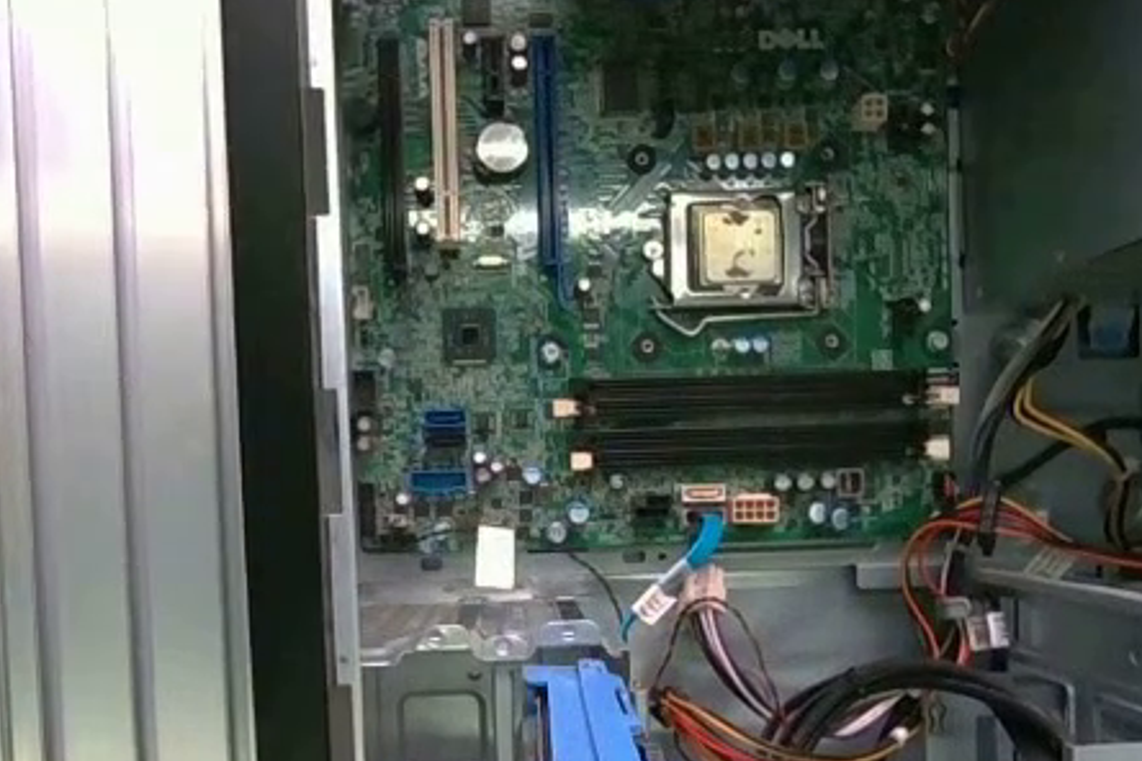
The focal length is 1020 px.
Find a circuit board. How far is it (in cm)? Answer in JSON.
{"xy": [649, 224], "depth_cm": 40.6}
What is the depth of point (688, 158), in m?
0.405
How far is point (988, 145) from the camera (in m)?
0.394
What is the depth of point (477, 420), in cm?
40.8
